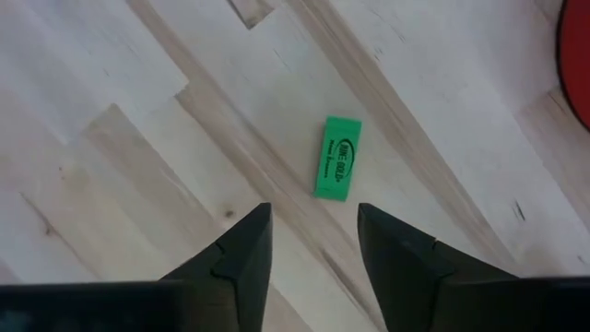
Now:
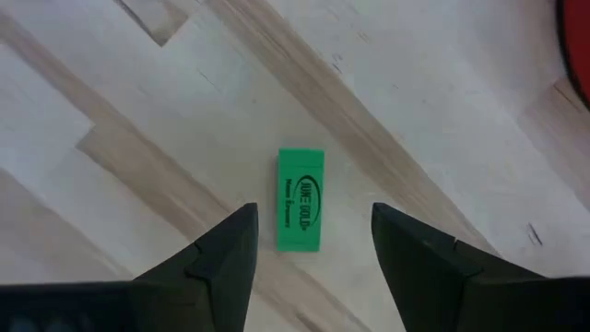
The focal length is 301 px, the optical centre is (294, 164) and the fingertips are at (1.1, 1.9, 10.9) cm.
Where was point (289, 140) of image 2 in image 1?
[333, 109]
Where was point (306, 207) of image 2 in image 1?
[342, 164]
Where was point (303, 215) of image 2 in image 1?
[339, 169]
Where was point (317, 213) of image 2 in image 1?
[349, 169]
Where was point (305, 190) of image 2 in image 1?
[343, 150]
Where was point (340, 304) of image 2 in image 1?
[354, 245]
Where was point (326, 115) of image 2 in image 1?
[365, 94]
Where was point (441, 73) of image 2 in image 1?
[457, 72]
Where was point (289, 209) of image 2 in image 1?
[328, 164]
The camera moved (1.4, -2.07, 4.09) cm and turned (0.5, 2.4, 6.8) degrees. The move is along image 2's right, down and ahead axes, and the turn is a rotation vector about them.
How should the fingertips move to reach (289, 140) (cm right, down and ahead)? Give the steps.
Same point in image 1: (333, 109)
Lens distortion: small
Without the rotation = (333, 109) rotated by (-0.5, -2.4, -6.8) degrees = (314, 108)
Shift in y = 108 − 140 = -32 px
Pixels from centre = 108 − 164 = -56 px
Depth = (focal length × move down − pixels from centre × move ahead) / shift = (301 × (-2.07) − (-56) × 4.09) / (-32) = (-623.07 − (-229.04)) / (-32) = -394.03 / (-32) = 12.3 cm
Right of the camera = (x − centre x) × depth / focal length = (289 − 294) × 12.3 / 301 = -0.2 cm
Down from the camera = (y − centre y) × depth / focal length = (140 − 164) × 12.3 / 301 = -1.0 cm
From the fingertips = (right, down, depth) − fingertips = (-0.2, -1.0, 12.3) − (1.1, 1.9, 10.9) = (-1.3, -2.9, 1.4) cm
Is that point where the fingertips would close? no
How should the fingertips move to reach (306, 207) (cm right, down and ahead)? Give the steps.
Same point in image 1: (342, 164)
Lens distortion: small
Without the rotation = (342, 164) rotated by (-0.5, -2.4, -6.8) degrees = (329, 162)
Shift in y = 162 − 207 = -45 px
Pixels from centre = 162 − 164 = -2 px
Depth = (focal length × move down − pixels from centre × move ahead) / shift = (301 × (-2.07) − (-2) × 4.09) / (-45) = (-623.07 − (-8.18)) / (-45) = -614.89 / (-45) = 13.7 cm
Right of the camera = (x − centre x) × depth / focal length = (306 − 294) × 13.7 / 301 = 0.5 cm
Down from the camera = (y − centre y) × depth / focal length = (207 − 164) × 13.7 / 301 = 2.0 cm
From the fingertips = (right, down, depth) − fingertips = (0.5, 2.0, 13.7) − (1.1, 1.9, 10.9) = (-0.6, 0.1, 2.8) cm
Is that point where the fingertips would close? no
